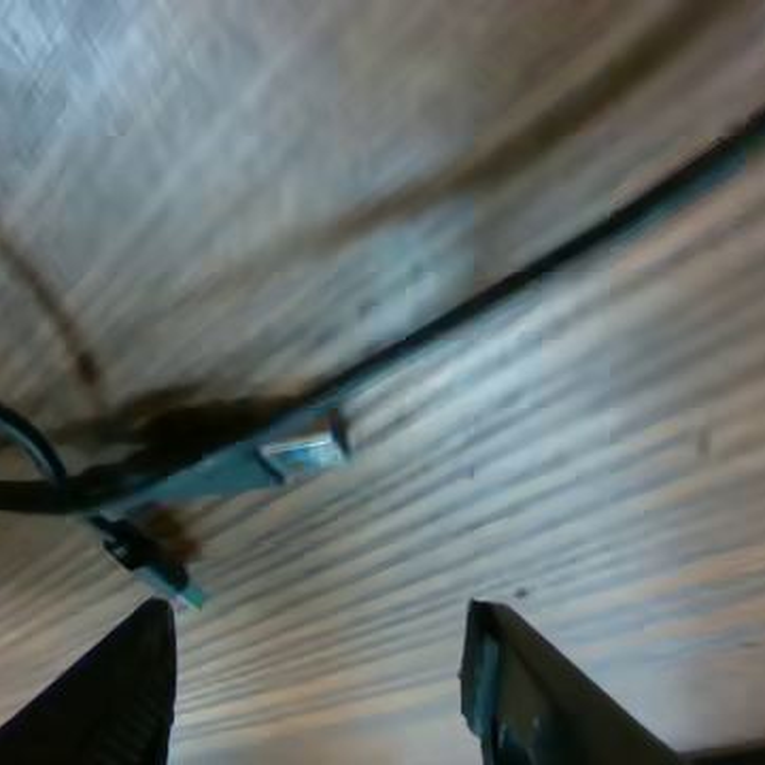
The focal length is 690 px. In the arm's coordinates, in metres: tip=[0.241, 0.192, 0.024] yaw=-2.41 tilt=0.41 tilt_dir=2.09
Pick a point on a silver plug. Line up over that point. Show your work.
Silver plug: pixel (298, 453)
Going straight down, the gripper lands at: (349, 440)
Gap right in the image: about -0.008 m
Gap up in the image: about -0.003 m
Image right, in the arm's axes = (cos(yaw), sin(yaw)) = (cos(-2.41), sin(-2.41)) = (-0.744, -0.668)
Image up, in the arm's axes = (-sin(yaw), cos(yaw)) = (0.668, -0.744)
Move = gap right * image right + gap up * image up = -0.008 * (-0.744, -0.668) + (-0.003) * (0.668, -0.744) = (0.004, 0.008) m
Target = tip + move = (0.241, 0.192) + (0.004, 0.008) = (0.245, 0.200) m
Length of the move = sqrt(0.004^2 + 0.008^2) = 0.009 m
Already lined up (within 0.02 m)? 0.009 < 0.02, so yes
